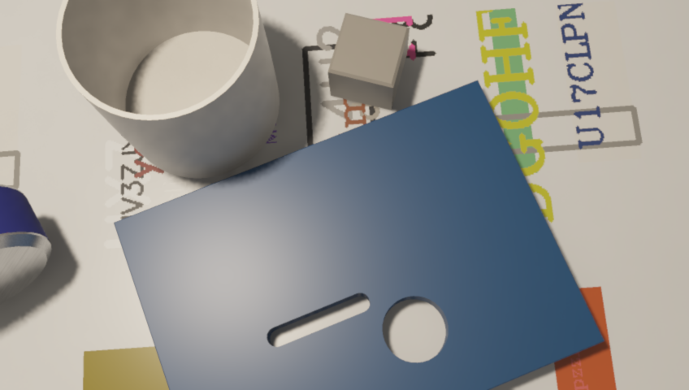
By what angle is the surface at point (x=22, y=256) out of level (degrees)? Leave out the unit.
90
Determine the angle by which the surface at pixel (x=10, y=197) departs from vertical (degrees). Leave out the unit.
17
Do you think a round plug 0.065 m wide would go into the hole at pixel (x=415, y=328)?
no
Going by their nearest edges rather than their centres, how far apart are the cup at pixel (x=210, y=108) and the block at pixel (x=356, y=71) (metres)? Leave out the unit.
0.027
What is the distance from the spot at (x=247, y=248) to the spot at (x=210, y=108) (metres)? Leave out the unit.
0.087
